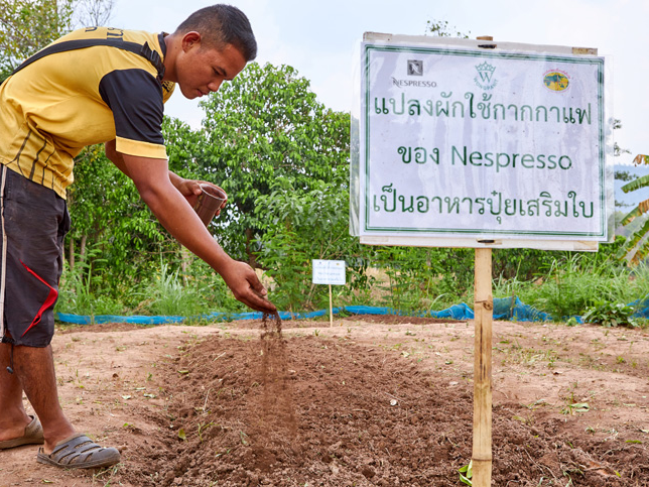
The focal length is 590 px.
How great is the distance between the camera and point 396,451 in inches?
89.9

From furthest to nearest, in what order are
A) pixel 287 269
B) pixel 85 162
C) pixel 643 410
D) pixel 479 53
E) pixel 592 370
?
1. pixel 85 162
2. pixel 287 269
3. pixel 592 370
4. pixel 643 410
5. pixel 479 53

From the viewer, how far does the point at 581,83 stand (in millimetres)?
2024

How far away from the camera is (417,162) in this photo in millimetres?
1915

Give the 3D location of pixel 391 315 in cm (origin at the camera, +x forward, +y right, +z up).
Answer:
(713, 81, -86)

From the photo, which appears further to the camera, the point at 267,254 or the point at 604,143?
the point at 267,254

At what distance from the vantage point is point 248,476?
2.04 m

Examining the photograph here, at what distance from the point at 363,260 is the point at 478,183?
5624mm

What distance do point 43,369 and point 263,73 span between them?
13.0 metres

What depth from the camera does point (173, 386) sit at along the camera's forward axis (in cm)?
346

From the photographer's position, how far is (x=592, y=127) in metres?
2.02

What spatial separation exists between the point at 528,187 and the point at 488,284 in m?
0.37

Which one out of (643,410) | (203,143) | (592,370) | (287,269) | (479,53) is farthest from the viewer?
(203,143)

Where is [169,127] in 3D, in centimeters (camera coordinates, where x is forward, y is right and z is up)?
(1326, -349, 262)

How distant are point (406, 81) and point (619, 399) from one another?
201cm

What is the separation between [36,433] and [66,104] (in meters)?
1.32

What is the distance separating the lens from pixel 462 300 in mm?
7882

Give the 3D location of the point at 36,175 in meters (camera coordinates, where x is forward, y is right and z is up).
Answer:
(1.94, -0.95, 0.22)

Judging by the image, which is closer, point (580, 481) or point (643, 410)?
point (580, 481)

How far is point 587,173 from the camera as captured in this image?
2.02 meters

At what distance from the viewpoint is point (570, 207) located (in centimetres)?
201

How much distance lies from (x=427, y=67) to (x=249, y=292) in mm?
935

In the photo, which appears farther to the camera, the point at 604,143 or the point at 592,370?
the point at 592,370
